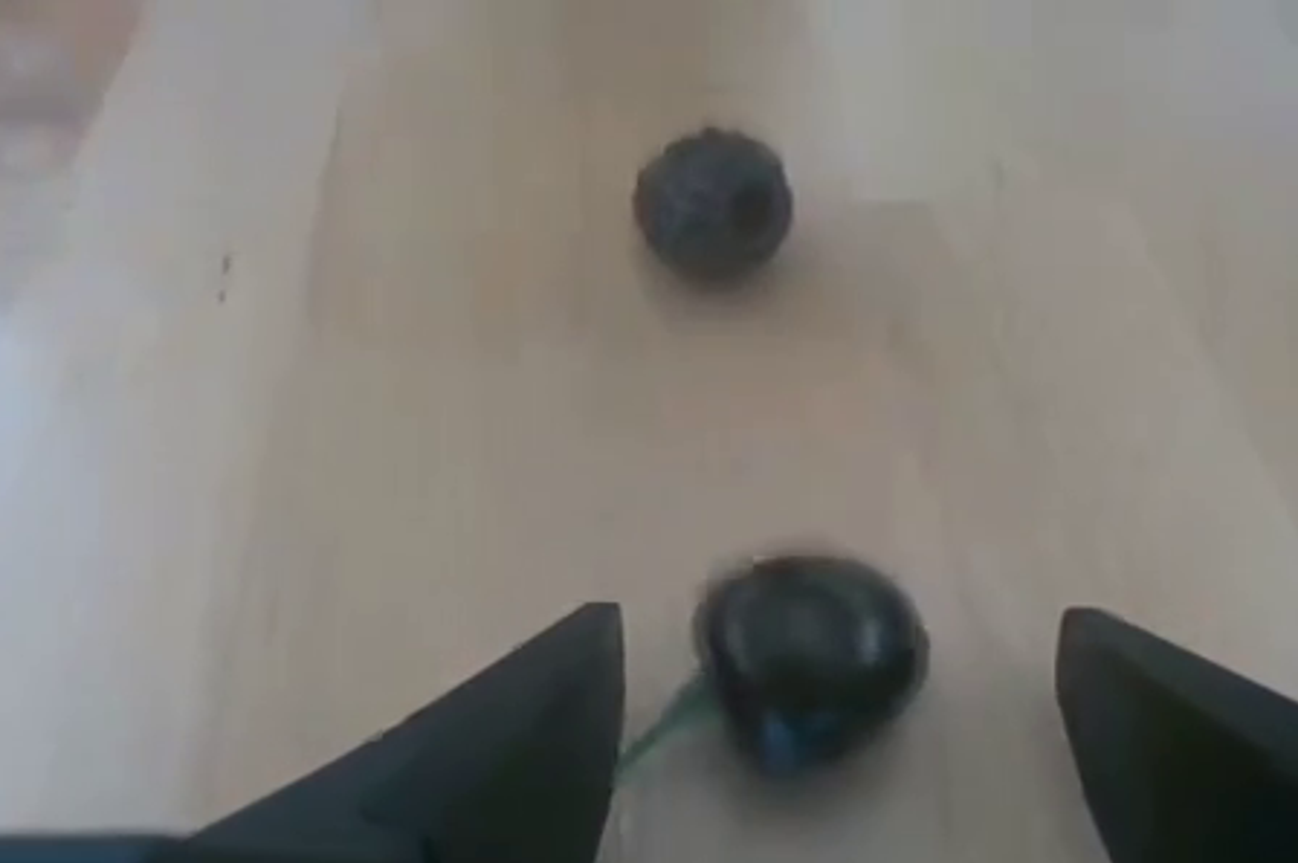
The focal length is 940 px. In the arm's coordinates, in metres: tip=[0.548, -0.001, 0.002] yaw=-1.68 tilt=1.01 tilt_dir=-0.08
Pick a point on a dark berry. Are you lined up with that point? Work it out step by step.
Dark berry: at (812, 658)
Where the gripper would land if lowered vertically: (839, 674)
Offset right in the image ≈ -0.003 m
Offset up in the image ≈ -0.006 m
Image right, in the arm's axes = (cos(yaw), sin(yaw)) = (cos(-1.68), sin(-1.68)) = (-0.109, -0.994)
Image up, in the arm's axes = (-sin(yaw), cos(yaw)) = (0.994, -0.109)
Move = offset right × image right + offset up × image up = -0.003 × (-0.109, -0.994) + (-0.006) × (0.994, -0.109) = (-0.006, 0.004) m
Goal = tip + move = (0.548, -0.001) + (-0.006, 0.004) = (0.542, 0.003) m
Distance to move = √((-0.006)² + 0.004²) = 0.007 m
Lined up (within 0.02 m)? 0.007 < 0.02, so yes
